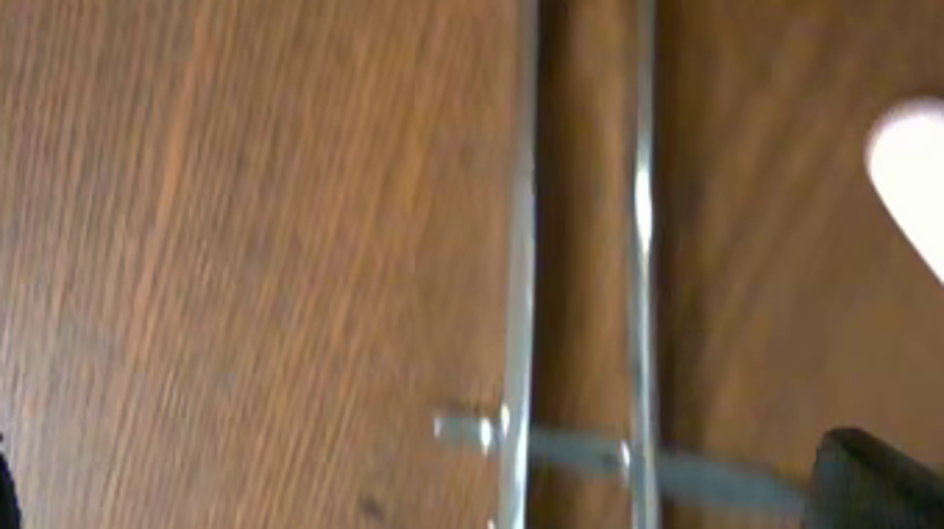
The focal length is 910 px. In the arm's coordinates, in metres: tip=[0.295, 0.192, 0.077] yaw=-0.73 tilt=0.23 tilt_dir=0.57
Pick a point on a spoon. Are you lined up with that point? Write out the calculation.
Spoon: pixel (931, 165)
Going straight down, the gripper lands at: (387, 224)
Gap right in the picture ≈ 0.112 m
Gap up in the picture ≈ 0.012 m
Picture right, in the arm's axes = (cos(yaw), sin(yaw)) = (cos(-0.73), sin(-0.73)) = (0.745, -0.667)
Picture up, in the arm's axes = (-sin(yaw), cos(yaw)) = (0.667, 0.745)
Move = gap right · picture right + gap up · picture up = 0.112 · (0.745, -0.667) + 0.012 · (0.667, 0.745) = (0.091, -0.066) m
Goal = tip + move = (0.295, 0.192) + (0.091, -0.066) = (0.386, 0.126) m
Length of the move = √(0.091² + (-0.066)²) = 0.112 m
Lined up (within 0.02 m)? 0.112 ≥ 0.02, so no
